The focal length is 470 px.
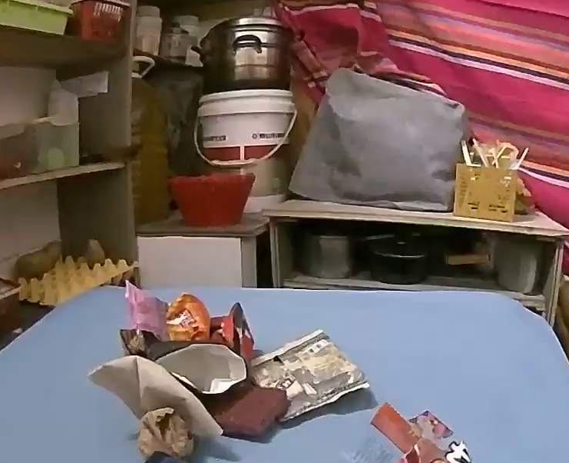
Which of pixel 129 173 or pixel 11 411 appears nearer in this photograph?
pixel 11 411

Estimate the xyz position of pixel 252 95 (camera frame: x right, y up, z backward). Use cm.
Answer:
(-10.4, 40.0, -136.1)

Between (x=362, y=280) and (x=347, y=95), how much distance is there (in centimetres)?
51.2

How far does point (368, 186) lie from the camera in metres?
1.265

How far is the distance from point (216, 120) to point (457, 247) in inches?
31.21

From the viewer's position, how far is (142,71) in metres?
1.339

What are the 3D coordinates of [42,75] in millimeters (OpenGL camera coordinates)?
(-677, 451, -1142)

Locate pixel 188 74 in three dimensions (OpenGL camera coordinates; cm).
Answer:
(-33.8, 53.7, -154.1)

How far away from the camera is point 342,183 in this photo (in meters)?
1.332

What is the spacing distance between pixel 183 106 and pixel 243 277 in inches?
26.37

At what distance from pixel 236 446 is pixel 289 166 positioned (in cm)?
119.4

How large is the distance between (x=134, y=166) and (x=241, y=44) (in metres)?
0.465

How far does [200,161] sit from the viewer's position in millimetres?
1466

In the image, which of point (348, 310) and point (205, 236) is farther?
point (205, 236)

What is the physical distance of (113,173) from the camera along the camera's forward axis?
1.192 metres

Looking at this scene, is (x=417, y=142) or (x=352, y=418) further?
(x=417, y=142)

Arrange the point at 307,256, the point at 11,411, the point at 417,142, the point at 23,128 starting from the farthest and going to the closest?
the point at 307,256, the point at 417,142, the point at 23,128, the point at 11,411

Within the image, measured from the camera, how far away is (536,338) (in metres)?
0.517

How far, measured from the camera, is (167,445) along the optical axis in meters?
0.313

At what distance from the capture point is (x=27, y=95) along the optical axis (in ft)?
3.595

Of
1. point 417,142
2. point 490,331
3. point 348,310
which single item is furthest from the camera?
point 417,142

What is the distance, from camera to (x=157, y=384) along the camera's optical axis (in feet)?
1.082

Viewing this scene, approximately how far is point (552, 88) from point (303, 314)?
119.1cm
